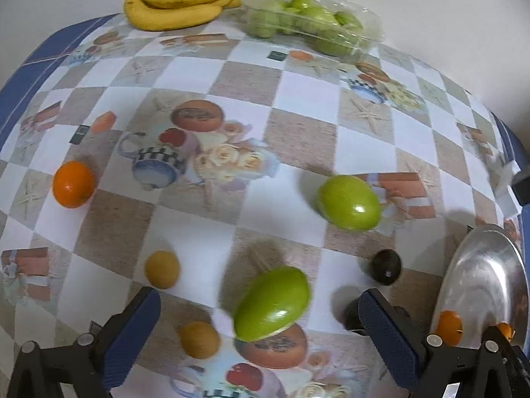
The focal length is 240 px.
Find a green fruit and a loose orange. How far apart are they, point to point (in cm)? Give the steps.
Green fruit: at (272, 309), depth ≈ 12.8 cm
Loose orange: at (74, 185), depth ≈ 14.6 cm
Difference across the image ≈ 17.1 cm
Depth difference = 14.6 − 12.8 = 1.8 cm
Distance = √(difference across the image² + depth difference²) = √(17.1² + 1.8²) = 17.2 cm
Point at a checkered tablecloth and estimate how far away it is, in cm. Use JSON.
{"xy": [292, 100], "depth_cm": 21.6}
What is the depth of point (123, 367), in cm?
6.4
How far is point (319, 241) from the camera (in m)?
0.176
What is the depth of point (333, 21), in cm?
22.3
